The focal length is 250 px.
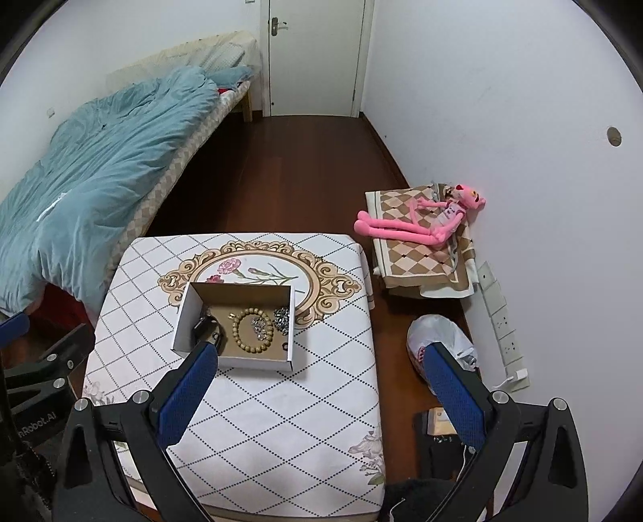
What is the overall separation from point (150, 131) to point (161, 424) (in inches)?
38.81

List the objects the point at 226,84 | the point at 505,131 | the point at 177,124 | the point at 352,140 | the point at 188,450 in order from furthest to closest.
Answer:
1. the point at 352,140
2. the point at 226,84
3. the point at 177,124
4. the point at 505,131
5. the point at 188,450

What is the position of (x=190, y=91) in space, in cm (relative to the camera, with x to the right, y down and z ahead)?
(-71.8, -100.6, 95.7)

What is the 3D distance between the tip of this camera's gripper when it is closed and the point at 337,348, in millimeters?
284

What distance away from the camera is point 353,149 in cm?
168.5

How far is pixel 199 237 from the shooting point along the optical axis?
20.41 inches

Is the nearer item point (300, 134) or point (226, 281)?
point (226, 281)

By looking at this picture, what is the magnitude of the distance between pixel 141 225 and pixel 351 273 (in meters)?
0.605

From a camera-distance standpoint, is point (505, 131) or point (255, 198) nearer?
point (505, 131)

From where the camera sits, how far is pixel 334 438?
1.021 ft

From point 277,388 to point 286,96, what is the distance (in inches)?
94.70

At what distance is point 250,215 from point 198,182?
529 millimetres

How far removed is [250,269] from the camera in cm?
47.8

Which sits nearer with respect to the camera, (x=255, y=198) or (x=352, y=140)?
(x=255, y=198)

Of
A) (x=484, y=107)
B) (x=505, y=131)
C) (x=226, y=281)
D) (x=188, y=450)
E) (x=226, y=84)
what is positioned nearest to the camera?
(x=188, y=450)

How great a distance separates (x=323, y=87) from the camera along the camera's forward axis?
1827 millimetres

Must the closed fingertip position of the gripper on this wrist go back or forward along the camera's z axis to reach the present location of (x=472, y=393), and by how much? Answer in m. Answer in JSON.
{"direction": "back", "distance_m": 0.061}

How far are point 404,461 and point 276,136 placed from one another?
216.6 centimetres

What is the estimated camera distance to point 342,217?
1.238 meters

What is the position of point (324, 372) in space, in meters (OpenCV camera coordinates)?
(0.008, 0.159, 0.372)

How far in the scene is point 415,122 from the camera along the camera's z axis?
3.596 ft

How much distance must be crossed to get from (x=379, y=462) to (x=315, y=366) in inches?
7.62

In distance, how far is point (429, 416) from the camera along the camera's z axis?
0.659 metres

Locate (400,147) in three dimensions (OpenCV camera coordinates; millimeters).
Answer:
(506, -791, 1363)

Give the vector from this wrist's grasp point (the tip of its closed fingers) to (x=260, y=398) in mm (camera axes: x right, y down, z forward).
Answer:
(-93, 158, 211)

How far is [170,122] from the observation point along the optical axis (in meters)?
0.695

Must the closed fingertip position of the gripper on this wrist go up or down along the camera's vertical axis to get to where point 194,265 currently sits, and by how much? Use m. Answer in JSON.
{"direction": "up", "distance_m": 0.053}
